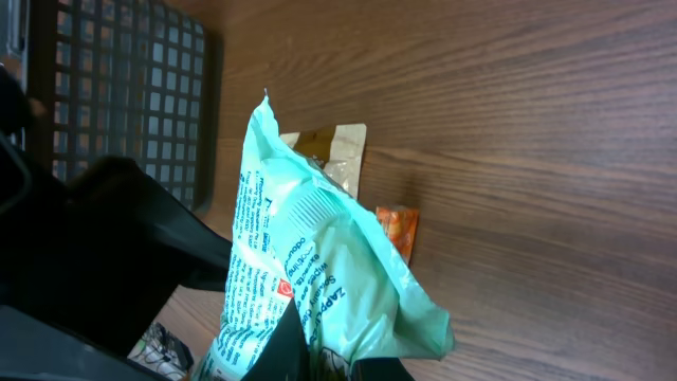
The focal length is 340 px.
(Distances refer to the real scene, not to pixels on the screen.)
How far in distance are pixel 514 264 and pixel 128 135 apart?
515mm

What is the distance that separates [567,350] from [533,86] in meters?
0.231

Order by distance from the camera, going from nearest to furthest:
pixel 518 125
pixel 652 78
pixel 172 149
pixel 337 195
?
pixel 337 195
pixel 652 78
pixel 518 125
pixel 172 149

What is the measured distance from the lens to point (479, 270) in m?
0.335

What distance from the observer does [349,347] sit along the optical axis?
0.216 feet

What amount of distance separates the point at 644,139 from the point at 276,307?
12.04 inches

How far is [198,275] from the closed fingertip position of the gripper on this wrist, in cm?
9.5

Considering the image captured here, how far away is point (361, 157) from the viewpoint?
411mm

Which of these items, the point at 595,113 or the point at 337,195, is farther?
the point at 595,113

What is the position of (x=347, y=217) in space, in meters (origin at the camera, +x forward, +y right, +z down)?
(0.083, 0.003, 0.007)

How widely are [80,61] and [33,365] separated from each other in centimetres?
45.4

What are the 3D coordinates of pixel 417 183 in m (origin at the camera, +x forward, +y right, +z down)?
(0.376, 0.090, -0.006)

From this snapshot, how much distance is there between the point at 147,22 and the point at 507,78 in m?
0.484

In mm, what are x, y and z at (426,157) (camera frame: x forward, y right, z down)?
(369, 98, -34)

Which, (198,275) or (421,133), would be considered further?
(421,133)

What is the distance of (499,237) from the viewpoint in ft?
1.060

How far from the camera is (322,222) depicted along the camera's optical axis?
3.07 inches

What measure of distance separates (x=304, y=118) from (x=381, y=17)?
0.163 m

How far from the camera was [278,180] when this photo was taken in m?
0.091

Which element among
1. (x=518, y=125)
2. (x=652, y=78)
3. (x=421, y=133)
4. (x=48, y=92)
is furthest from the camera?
(x=48, y=92)

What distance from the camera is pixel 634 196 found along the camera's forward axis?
0.262 m

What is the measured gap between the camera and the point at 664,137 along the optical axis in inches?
9.92

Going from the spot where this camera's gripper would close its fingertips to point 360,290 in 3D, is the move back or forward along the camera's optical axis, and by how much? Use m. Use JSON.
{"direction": "back", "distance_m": 0.023}

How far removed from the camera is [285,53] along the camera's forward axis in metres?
0.511

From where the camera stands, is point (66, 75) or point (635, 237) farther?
point (66, 75)

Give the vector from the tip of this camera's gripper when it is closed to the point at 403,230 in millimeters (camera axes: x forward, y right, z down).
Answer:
(260, 71, 8)

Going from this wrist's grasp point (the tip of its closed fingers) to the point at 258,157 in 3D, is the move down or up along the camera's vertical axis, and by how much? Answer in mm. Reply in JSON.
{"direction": "up", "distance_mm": 44}
